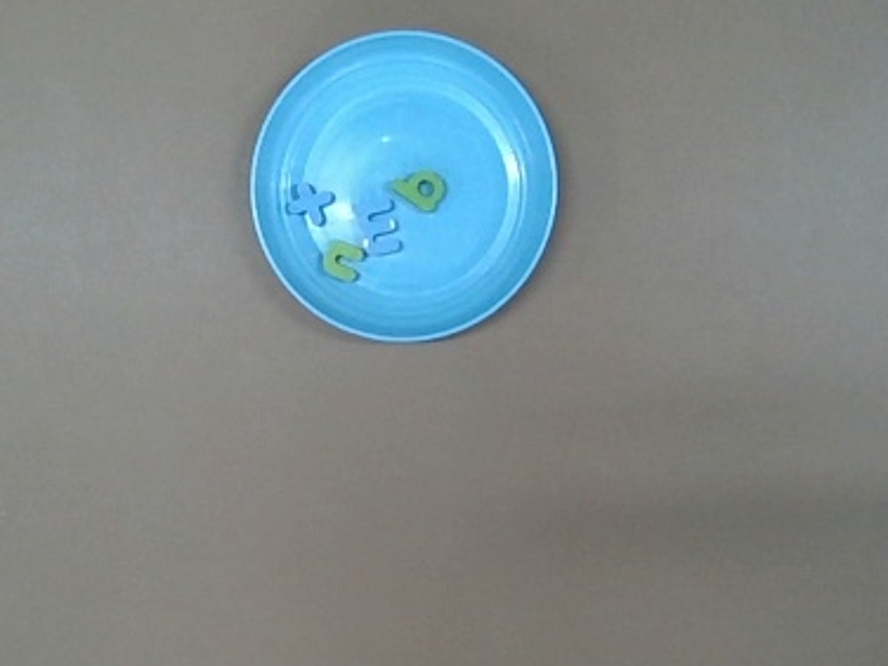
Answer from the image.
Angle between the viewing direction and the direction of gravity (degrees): 3
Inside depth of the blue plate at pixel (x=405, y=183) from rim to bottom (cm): 1.7
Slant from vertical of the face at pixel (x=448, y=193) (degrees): 89
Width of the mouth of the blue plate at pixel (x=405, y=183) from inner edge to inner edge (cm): 18.7
